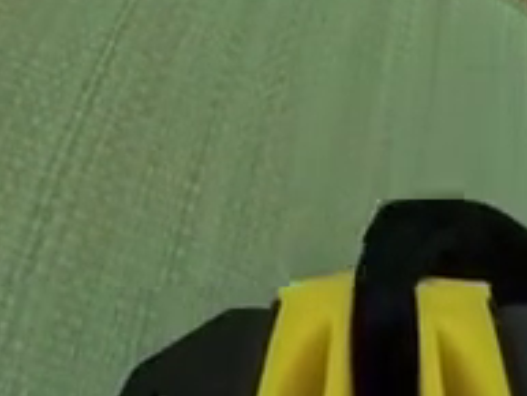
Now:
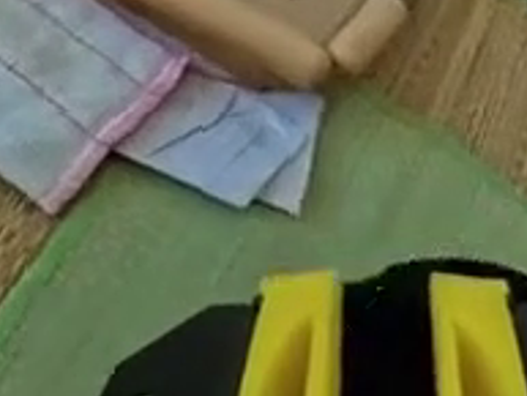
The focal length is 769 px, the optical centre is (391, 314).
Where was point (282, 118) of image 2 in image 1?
out of view
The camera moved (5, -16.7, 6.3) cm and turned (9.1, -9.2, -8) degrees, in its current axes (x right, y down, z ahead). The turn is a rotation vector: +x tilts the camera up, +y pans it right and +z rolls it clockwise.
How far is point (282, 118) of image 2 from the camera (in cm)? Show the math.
Same point in image 1: out of view, so can't triangulate
Depth ≈ 62.5 cm
